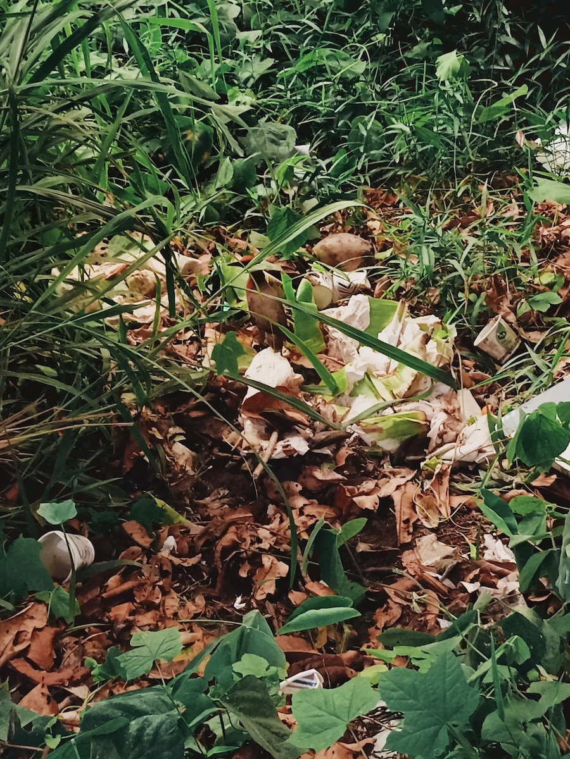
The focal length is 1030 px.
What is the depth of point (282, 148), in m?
2.074
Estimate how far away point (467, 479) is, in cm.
159.2
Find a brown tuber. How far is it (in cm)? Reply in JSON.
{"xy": [342, 250], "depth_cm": 193.5}
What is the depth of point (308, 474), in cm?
155.4
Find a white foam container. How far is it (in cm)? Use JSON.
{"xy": [65, 553], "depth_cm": 138.9}
